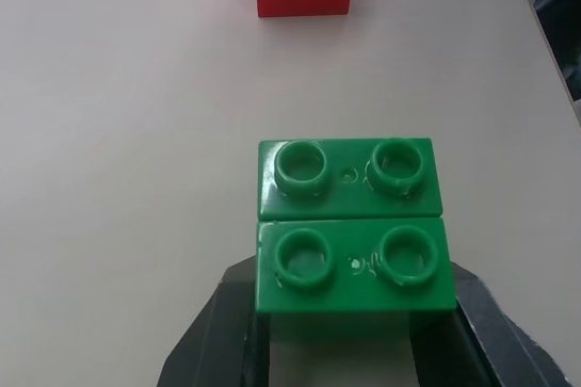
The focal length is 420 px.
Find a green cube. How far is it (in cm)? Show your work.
Pixel: (312, 178)
Opposite edges: (258, 180), (436, 176)
Span in pixels = sqrt((436 - 258)^2 + (180 - 176)^2) = 178 px
Real span: about 3.3 cm
Depth = focal length * real span / span in pixels = 420 * 3.3 / 178 = 7.8 cm
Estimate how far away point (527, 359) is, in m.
0.06
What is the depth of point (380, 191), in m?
0.08
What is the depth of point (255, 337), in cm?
7.0
